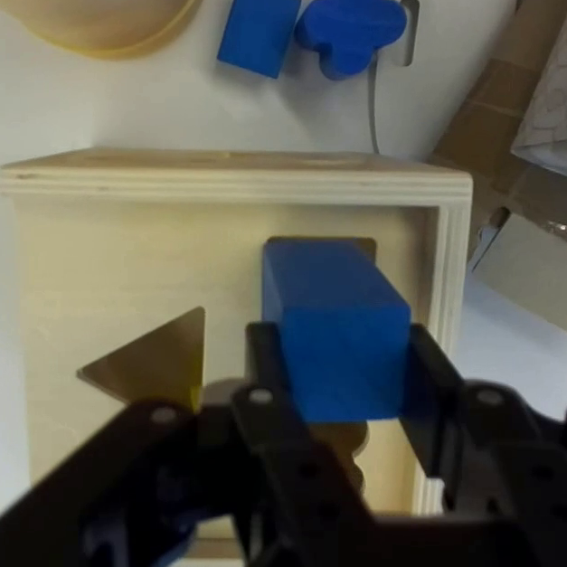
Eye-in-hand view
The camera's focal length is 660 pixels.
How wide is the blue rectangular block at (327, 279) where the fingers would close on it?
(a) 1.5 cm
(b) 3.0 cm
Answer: b
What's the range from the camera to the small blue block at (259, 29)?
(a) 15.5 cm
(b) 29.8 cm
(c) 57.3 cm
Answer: b
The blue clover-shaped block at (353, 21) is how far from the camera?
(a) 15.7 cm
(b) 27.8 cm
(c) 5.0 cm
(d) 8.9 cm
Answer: b
